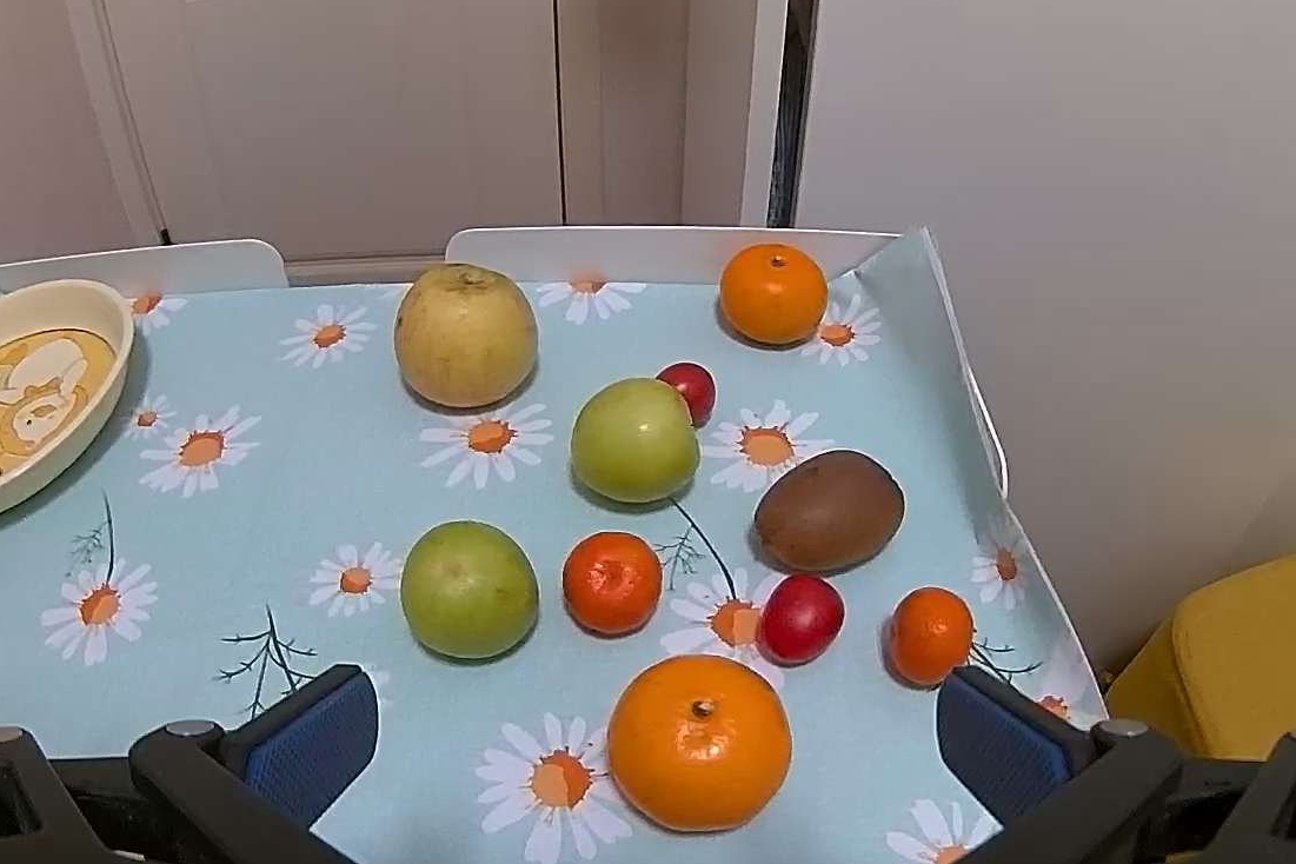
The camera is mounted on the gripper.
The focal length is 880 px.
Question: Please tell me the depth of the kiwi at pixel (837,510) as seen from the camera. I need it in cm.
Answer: I'd estimate 35.5 cm.

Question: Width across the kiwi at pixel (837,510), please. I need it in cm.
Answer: Approximately 6.5 cm.

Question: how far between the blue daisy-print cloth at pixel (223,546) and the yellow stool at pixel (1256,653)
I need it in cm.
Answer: Roughly 87.8 cm in a straight line.

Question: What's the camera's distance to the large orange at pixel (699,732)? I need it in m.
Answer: I'd estimate 0.270 m.

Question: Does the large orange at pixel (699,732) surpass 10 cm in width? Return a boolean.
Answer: false

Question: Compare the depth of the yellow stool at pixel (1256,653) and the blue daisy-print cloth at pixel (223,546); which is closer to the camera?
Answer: The blue daisy-print cloth is in front.

